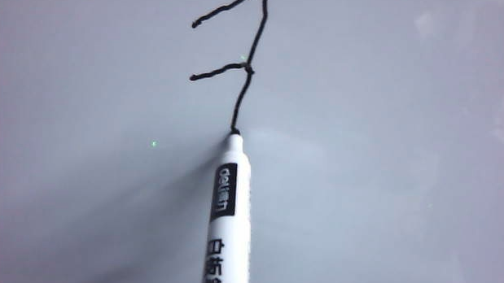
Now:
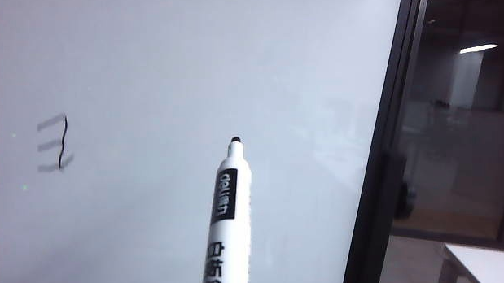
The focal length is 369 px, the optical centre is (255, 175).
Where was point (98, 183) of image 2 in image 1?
[318, 178]
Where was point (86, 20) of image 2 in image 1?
out of view
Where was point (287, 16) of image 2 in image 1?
out of view
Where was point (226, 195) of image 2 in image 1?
moved
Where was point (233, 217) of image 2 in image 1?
moved
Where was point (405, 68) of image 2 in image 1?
out of view
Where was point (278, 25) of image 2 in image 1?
out of view
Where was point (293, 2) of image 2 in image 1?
out of view
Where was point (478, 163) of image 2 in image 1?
out of view
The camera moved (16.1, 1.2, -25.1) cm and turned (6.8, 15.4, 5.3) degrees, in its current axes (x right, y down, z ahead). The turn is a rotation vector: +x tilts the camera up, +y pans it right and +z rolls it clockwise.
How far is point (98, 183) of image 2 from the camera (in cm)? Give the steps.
Same point in image 1: (318, 178)
Lens distortion: small
With the camera's turn undone = (318, 178) rotated by (-6.8, -15.4, -5.3) degrees = (220, 221)
Disparity in x = 220 - 98 = 122 px
Pixels from centre = 220 - 255 = -35 px
Depth = (focal length × move right - pixels from centre × move ahead) / disparity = (369 × 16.1 - (-35) × (-25.1)) / 122 = (5940.9 - 878.5) / 122 = 5062.4 / 122 = 41.5 cm
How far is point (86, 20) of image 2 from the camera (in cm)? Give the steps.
Same point in image 1: out of view, so can't triangulate
Depth by eye ≈ 37.8 cm
